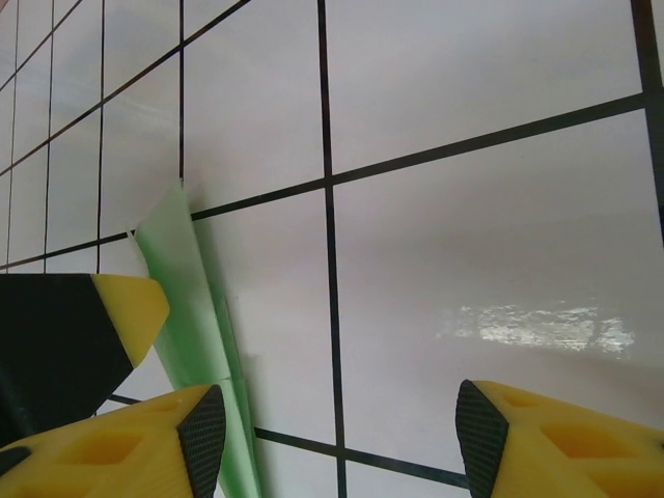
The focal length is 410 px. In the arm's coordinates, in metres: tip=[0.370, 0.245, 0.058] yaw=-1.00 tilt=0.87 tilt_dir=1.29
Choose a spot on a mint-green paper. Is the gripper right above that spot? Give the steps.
Mint-green paper: at (197, 350)
Where the gripper would land: (429, 378)
Error right in the picture: about -0.118 m
Error up in the picture: about 0.005 m
Picture right, in the arm's axes = (cos(yaw), sin(yaw)) = (cos(-1.00), sin(-1.00)) = (0.540, -0.841)
Picture up, in the arm's axes = (-sin(yaw), cos(yaw)) = (0.841, 0.540)
Move = error right * picture right + error up * picture up = -0.118 * (0.540, -0.841) + 0.005 * (0.841, 0.540) = (-0.060, 0.102) m
Goal = tip + move = (0.370, 0.245) + (-0.060, 0.102) = (0.310, 0.347) m
Distance to move = sqrt((-0.060)^2 + 0.102^2) = 0.118 m
Lined up (within 0.02 m)? 0.118 >= 0.02, so no
